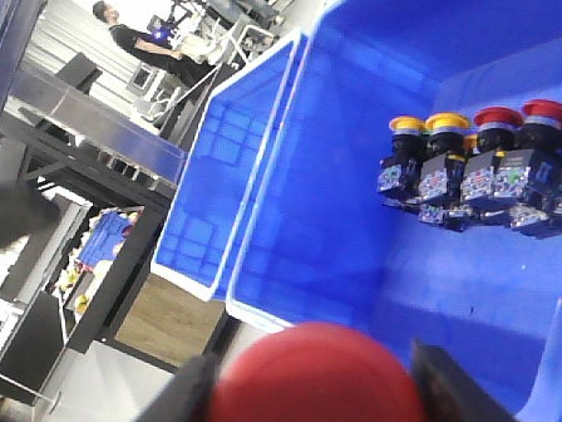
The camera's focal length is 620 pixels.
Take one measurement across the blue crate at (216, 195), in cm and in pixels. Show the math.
Physical span ≈ 32.2 cm
Opposite edges: (185, 288), (259, 58)
Apparent span = sqrt((259 - 185)^2 + (288 - 58)^2) = 242 px
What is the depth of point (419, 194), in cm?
55.4
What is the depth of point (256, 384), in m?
0.097
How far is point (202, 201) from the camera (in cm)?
106.9
